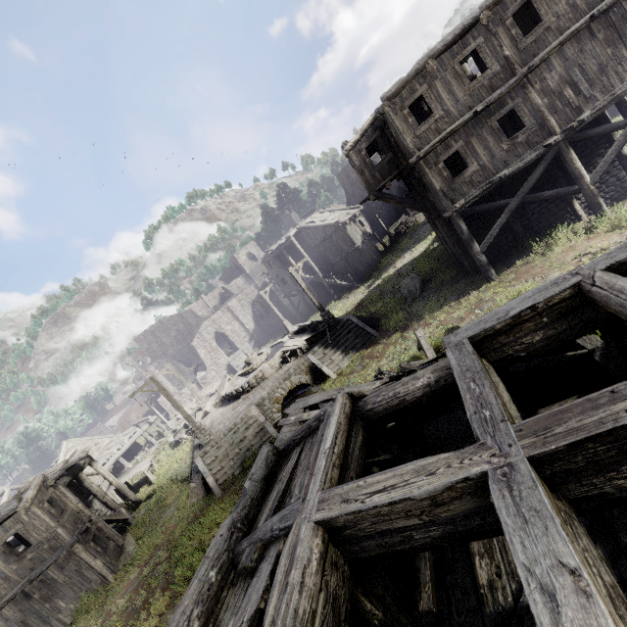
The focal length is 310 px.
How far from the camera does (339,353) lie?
1852 cm

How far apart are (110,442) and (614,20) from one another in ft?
150

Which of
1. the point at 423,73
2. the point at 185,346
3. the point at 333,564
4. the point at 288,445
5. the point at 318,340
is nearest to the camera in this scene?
the point at 333,564

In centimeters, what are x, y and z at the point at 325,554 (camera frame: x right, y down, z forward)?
(14, 276, 360)

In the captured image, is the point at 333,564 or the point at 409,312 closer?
the point at 333,564

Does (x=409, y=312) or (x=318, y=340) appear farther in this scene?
(x=318, y=340)

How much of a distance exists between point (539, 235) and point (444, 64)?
9.14 meters

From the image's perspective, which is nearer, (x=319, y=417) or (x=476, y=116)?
(x=319, y=417)

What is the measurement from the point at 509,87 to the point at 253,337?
123 feet

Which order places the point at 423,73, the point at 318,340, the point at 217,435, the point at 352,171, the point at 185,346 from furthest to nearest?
the point at 185,346
the point at 352,171
the point at 318,340
the point at 217,435
the point at 423,73

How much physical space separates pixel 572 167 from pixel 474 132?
4.13 meters

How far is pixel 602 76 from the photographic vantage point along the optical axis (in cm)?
1175

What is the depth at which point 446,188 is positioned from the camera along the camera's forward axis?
46.0ft

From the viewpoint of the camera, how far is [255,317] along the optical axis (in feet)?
145

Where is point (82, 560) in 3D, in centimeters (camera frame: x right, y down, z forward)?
(-1041, 1116, 1415)

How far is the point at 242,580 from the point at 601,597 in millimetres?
4214

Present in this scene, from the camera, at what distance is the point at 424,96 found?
43.2ft

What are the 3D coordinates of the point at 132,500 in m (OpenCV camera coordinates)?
(-11.95, 12.34, 20.73)

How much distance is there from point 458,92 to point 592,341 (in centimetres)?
1133

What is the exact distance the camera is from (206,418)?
22734 millimetres

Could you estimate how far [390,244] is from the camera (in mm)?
38969

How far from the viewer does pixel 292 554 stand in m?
3.55

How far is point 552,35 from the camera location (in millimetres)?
11727
